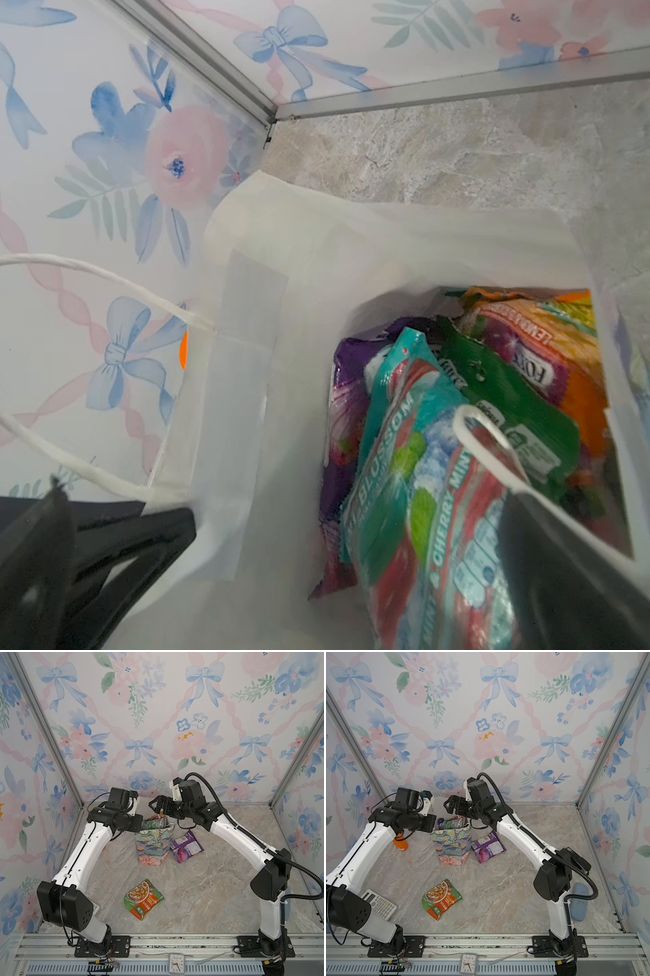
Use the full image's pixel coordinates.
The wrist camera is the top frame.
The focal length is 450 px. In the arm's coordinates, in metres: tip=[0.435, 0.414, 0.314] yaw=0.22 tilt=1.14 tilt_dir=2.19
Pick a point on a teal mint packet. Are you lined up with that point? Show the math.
Teal mint packet: at (411, 485)
Where the gripper would land if it went straight down: (461, 525)
Offset right in the picture ≈ -0.028 m
Offset up in the picture ≈ 0.014 m
Picture right, in the arm's axes = (cos(yaw), sin(yaw)) = (cos(0.22), sin(0.22)) = (0.976, 0.218)
Picture up, in the arm's axes = (-sin(yaw), cos(yaw)) = (-0.218, 0.976)
Move = offset right · picture right + offset up · picture up = -0.028 · (0.976, 0.218) + 0.014 · (-0.218, 0.976) = (-0.030, 0.008) m
Goal = tip + move = (0.435, 0.414) + (-0.030, 0.008) = (0.405, 0.422) m
Distance to move = √((-0.030)² + 0.008²) = 0.031 m
Lined up (within 0.02 m)? 0.031 ≥ 0.02, so no
